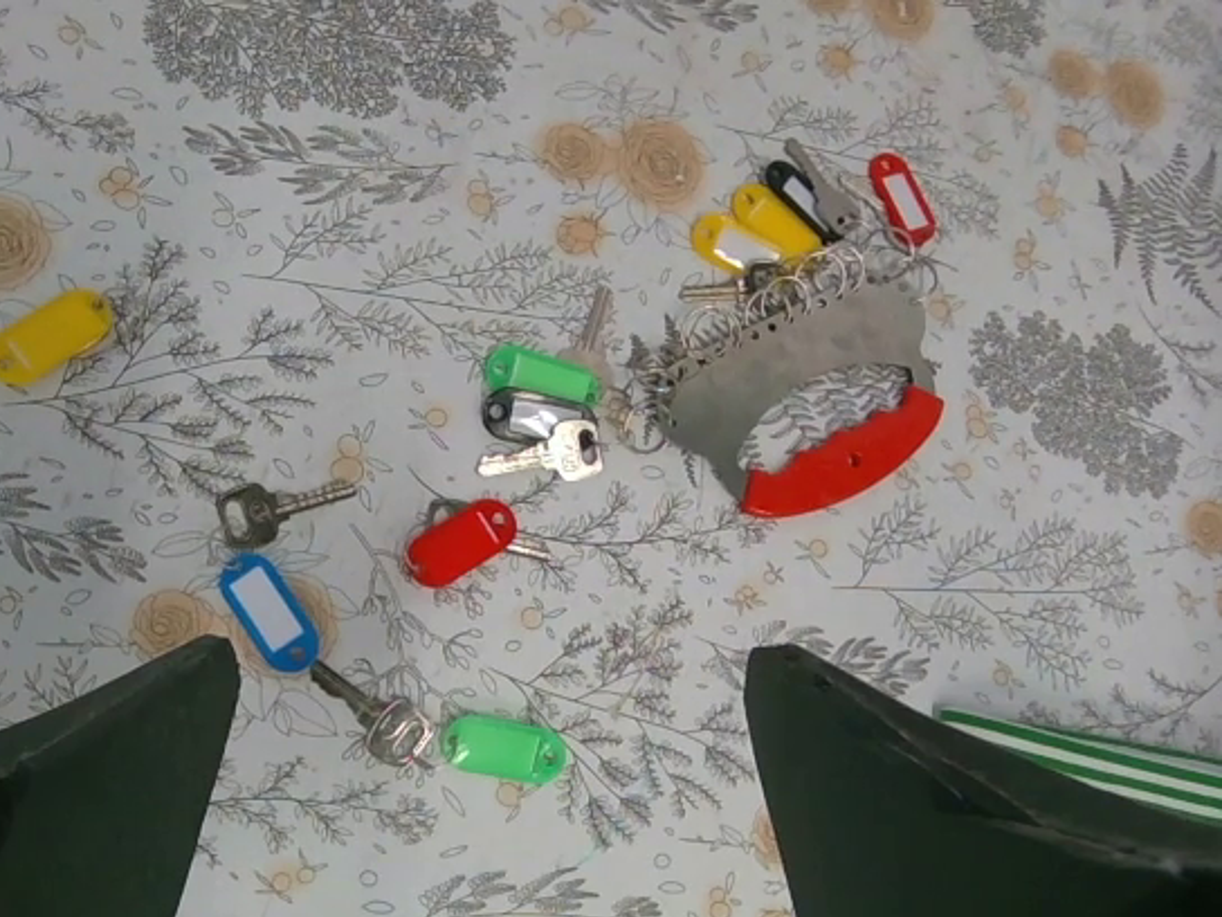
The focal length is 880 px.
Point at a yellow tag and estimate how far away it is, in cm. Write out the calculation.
Pixel: (50, 336)
Edge pixels: (34, 311), (65, 366)
Size in pixels = sqrt((65 - 34)^2 + (366 - 311)^2) = 63 px
Real size: about 2.3 cm
Depth = focal length * real size / size in pixels = 880 * 2.3 / 63 = 32.1 cm
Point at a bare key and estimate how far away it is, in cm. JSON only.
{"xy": [284, 509], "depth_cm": 33.5}
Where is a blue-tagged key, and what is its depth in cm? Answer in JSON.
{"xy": [268, 614], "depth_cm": 32.3}
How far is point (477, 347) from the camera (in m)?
0.363
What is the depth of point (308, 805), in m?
0.323
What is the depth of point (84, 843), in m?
0.097
